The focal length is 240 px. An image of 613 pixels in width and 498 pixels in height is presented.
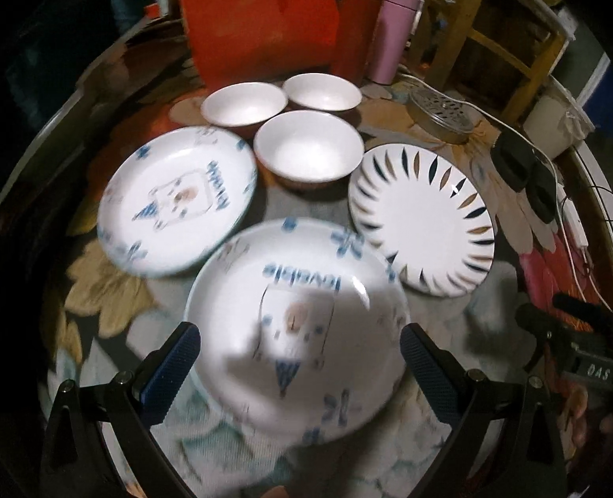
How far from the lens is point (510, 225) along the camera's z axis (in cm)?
29.5

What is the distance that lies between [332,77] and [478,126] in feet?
1.22

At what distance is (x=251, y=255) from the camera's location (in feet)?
0.71

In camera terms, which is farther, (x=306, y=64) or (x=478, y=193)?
(x=306, y=64)

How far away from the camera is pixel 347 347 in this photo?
0.655 feet

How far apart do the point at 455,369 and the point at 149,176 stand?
333 mm

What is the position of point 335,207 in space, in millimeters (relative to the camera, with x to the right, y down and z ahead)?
(32, -46, 267)

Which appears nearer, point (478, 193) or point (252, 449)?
point (252, 449)

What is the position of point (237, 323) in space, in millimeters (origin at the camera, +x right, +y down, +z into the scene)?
(-60, 64, 198)

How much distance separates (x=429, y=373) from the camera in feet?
0.25

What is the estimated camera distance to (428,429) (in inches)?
6.89

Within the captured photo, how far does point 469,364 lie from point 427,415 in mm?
76

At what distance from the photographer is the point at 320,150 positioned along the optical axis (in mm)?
271

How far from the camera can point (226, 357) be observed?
18.3 centimetres

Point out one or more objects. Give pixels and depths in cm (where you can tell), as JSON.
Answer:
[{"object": "blue-printed cartoon plate", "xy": [177, 200], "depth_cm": 24.2}, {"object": "white cable", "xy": [568, 251]}, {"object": "round metal lid", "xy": [440, 111], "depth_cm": 33.0}, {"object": "red box", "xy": [260, 32]}, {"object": "pink tumbler", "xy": [391, 36]}]

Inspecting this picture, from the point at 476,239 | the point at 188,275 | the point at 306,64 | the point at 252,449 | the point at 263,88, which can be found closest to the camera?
the point at 252,449

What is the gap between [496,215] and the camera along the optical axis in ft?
0.98

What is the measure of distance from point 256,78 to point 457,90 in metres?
0.55
